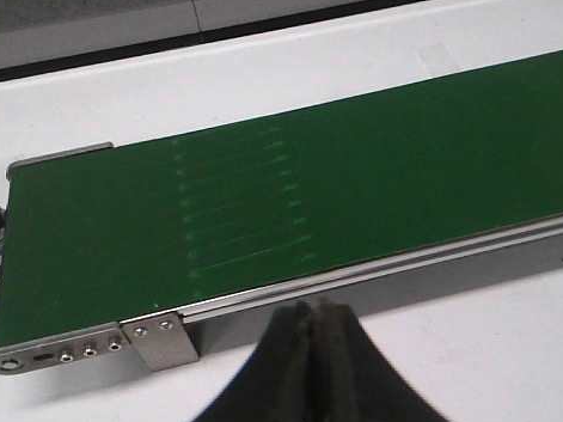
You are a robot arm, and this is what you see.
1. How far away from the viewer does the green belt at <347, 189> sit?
Somewhere near 40.0 cm.
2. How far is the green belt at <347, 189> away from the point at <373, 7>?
About 32.3 cm, straight-line.
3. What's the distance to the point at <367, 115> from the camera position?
It's roughly 44.1 cm from the lens.
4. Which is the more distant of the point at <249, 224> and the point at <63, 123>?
It's the point at <63, 123>.
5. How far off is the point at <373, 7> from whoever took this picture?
Roughly 64.1 cm from the viewpoint.
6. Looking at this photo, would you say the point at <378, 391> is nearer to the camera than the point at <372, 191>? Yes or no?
Yes.
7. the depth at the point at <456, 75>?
Looks like 45.7 cm.
